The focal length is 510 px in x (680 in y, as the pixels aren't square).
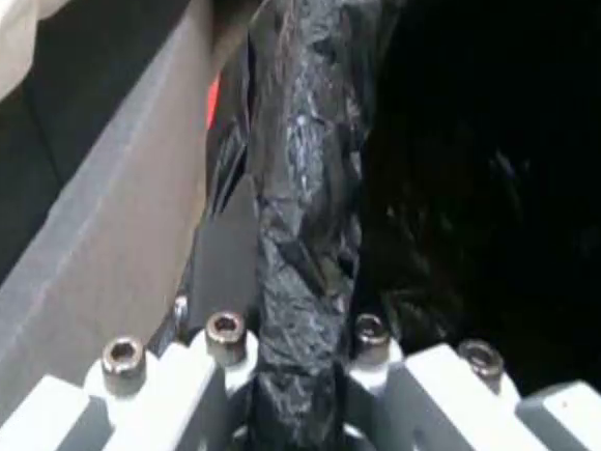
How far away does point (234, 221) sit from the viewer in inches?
4.53

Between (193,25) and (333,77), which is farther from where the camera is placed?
(193,25)

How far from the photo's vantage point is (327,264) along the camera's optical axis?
0.099 meters

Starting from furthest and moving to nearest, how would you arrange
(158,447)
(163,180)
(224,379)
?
(163,180), (224,379), (158,447)

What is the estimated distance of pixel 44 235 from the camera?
394 mm

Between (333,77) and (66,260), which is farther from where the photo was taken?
(66,260)

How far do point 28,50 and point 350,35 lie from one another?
1.041 ft

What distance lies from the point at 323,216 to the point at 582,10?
13.6 cm

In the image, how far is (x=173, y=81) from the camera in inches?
24.65

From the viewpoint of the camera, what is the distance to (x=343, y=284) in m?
0.099

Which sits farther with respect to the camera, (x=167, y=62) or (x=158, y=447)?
(x=167, y=62)

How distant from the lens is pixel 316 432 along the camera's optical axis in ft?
0.300

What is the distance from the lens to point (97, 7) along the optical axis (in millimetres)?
467

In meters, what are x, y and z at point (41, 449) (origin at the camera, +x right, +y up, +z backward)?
(-0.038, -0.025, -0.070)

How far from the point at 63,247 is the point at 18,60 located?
119 mm

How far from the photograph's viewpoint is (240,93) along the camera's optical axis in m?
0.150

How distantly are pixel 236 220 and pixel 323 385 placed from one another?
0.037m

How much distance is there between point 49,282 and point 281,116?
33.3cm

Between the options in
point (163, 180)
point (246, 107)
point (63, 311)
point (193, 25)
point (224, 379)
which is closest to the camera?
point (224, 379)

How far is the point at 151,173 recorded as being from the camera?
54.0cm

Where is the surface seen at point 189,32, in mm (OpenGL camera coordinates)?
(-160, 207, -701)

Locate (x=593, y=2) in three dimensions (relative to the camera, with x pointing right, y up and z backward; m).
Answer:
(0.097, 0.057, -0.183)

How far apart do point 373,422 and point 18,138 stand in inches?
14.45
